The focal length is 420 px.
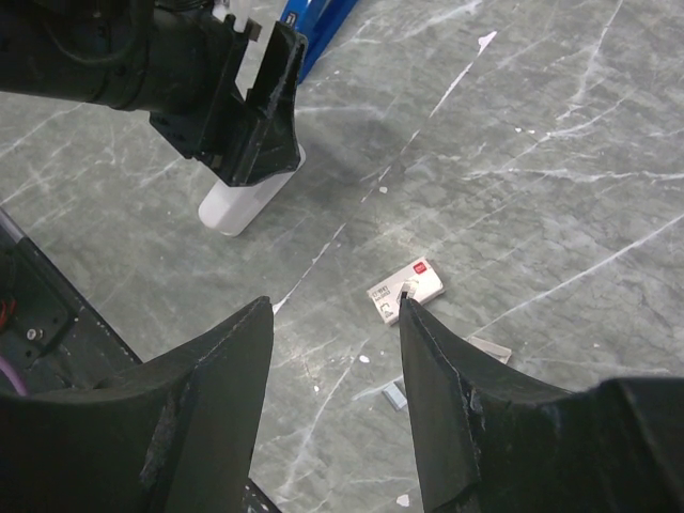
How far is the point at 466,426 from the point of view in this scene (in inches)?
2.49

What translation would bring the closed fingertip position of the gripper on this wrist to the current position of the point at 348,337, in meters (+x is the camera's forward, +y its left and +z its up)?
(0.194, -0.005, -0.049)

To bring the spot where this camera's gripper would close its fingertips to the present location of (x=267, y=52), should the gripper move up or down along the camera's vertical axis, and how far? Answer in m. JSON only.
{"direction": "up", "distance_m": 0.136}

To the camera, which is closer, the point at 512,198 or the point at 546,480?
the point at 546,480

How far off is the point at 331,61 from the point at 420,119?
0.353ft

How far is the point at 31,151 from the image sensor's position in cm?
46.2

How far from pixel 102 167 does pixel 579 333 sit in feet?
1.545

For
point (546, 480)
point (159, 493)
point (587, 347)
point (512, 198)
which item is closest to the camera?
point (546, 480)

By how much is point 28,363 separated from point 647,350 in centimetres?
53.1

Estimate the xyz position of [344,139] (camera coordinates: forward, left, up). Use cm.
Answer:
(38.0, 0.5, 10.4)

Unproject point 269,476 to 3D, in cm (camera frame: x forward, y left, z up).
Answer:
(33.5, 6.4, -17.8)

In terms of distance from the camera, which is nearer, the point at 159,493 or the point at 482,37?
the point at 159,493

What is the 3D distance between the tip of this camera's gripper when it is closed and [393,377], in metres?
0.200

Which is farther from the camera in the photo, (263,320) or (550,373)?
(550,373)

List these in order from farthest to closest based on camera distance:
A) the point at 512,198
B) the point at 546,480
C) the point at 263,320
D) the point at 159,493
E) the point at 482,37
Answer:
1. the point at 482,37
2. the point at 512,198
3. the point at 263,320
4. the point at 159,493
5. the point at 546,480

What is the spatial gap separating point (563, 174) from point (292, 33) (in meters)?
0.233

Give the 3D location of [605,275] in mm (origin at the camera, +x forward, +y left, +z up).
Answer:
(310, -190, -16)

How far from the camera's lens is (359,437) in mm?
326

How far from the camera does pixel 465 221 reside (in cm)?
34.1

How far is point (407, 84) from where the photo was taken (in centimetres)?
37.7

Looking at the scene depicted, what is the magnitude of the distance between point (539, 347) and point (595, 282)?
0.065 metres

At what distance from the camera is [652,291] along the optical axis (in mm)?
302

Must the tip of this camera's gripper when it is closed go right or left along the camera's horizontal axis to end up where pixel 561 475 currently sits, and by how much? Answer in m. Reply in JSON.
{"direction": "right", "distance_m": 0.026}

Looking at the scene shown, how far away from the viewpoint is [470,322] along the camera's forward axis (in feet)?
1.065

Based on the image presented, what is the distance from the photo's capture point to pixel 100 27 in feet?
0.607

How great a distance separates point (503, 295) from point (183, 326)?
27.6 centimetres

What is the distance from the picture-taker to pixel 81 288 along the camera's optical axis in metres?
0.411
